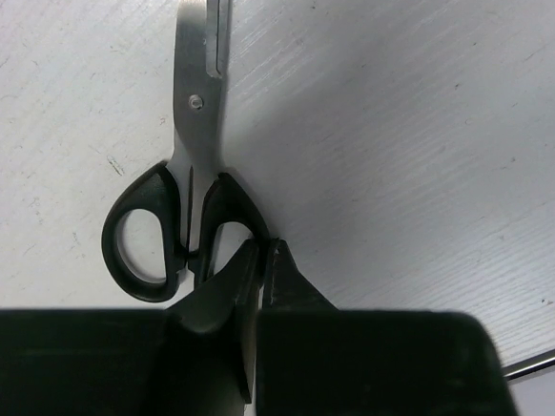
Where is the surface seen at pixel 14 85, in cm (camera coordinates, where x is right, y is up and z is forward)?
(-8.2, 3.8, 11.5)

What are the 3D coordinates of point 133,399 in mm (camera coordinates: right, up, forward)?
(-13, -17, 34)

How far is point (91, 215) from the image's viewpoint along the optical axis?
14.2 centimetres

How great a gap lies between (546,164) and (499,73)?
4.0 centimetres

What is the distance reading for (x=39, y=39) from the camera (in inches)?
4.24

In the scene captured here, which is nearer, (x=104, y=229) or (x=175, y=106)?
(x=175, y=106)

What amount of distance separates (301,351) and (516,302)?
0.173 metres

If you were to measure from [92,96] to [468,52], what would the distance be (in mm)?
115

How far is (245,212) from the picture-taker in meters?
0.134

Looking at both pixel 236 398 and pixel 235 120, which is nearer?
pixel 236 398

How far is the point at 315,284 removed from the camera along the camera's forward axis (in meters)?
0.161

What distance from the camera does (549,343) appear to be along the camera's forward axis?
182 millimetres

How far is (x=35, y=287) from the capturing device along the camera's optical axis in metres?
0.165

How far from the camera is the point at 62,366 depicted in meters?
0.031

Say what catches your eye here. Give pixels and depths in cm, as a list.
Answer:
- white counter (420, 115): 11.9 cm
- black-handled steel scissors (198, 115): 11.9 cm

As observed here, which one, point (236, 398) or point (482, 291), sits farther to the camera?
point (482, 291)

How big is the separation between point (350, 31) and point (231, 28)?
0.034m

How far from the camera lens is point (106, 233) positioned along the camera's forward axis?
14.1 cm
